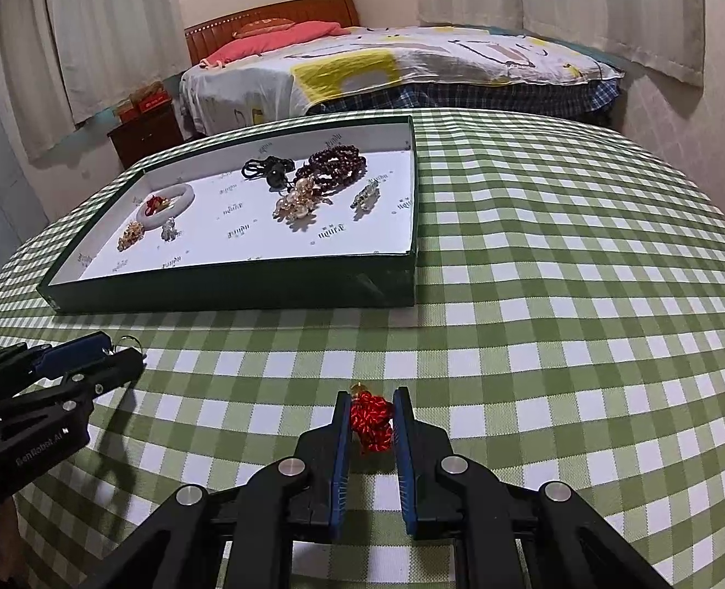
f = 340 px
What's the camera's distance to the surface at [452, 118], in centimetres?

about 42.7 centimetres

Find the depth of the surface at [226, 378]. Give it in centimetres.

about 15.7 centimetres

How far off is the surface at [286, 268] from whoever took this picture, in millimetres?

about 157 millimetres

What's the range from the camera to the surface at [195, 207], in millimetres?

about 296 millimetres

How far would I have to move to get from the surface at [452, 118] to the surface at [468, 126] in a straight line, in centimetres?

about 5.1 centimetres

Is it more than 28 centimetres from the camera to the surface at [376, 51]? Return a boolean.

true

